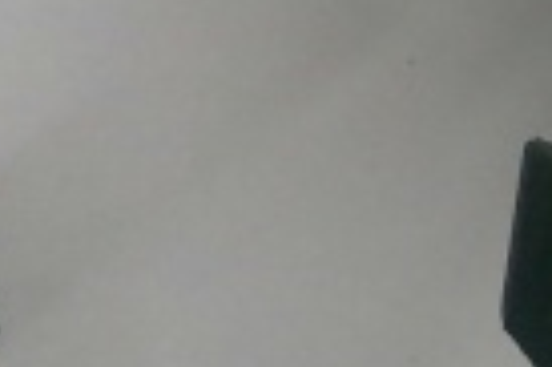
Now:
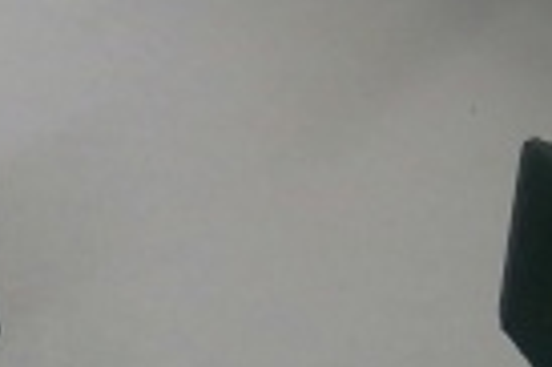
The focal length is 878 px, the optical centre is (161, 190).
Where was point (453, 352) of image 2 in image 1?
[403, 318]
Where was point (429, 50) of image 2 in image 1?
[374, 6]
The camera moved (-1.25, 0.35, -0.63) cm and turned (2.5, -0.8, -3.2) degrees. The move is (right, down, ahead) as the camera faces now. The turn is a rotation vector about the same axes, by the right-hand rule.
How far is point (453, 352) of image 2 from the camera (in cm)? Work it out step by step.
In image 1: (403, 318)
Lens distortion: small
Corrected for the turn = (403, 318) rotated by (-2.5, 0.8, 3.2) degrees = (409, 372)
Disparity in x = 409 - 453 = -44 px
Pixels from centre = 409 - 161 = 248 px
Depth = (focal length * move right - pixels from centre * move ahead) / disparity = (878 * (-1.25) - 248 * (-0.63)) / (-44) = (-1097.5 - (-156.24)) / (-44) = -941.26 / (-44) = 21.4 cm
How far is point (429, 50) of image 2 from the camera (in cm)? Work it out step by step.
In image 1: (374, 6)
Lens distortion: small
Corrected for the turn = (374, 6) rotated by (-2.5, 0.8, 3.2) degrees = (394, 57)
Disparity in x = 394 - 429 = -35 px
Pixels from centre = 394 - 161 = 233 px
Depth = (focal length * move right - pixels from centre * move ahead) / disparity = (878 * (-1.25) - 233 * (-0.63)) / (-35) = (-1097.5 - (-146.79)) / (-35) = -950.71 / (-35) = 27.2 cm
